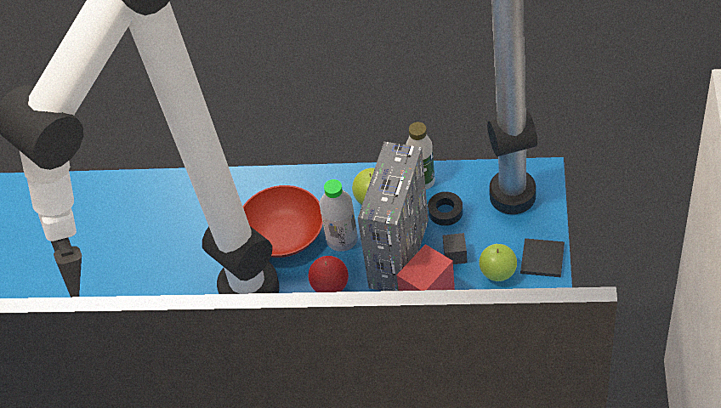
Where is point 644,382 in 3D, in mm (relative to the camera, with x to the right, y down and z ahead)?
(626, 392, 2989)

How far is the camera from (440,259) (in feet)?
7.314

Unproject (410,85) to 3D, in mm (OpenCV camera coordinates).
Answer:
(131, -313, 3581)

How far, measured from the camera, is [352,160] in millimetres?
3446

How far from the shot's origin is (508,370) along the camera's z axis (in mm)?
1685

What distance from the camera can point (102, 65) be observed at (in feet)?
5.683

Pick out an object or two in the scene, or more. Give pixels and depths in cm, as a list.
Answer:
- bottle (337, 217): 228.4 cm
- block (427, 272): 221.7 cm

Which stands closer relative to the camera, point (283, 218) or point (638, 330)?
point (283, 218)

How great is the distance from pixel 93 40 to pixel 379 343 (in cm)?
52.1

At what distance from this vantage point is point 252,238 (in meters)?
2.189

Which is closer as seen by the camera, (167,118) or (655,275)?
(167,118)

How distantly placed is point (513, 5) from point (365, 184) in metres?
0.488

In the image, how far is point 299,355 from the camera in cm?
167.6

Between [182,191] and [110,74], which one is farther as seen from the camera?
[110,74]

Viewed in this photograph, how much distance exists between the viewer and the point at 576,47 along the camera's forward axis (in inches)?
142.07

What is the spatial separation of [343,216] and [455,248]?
0.650ft

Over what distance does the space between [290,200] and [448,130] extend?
1130 millimetres

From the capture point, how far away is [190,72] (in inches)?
73.08
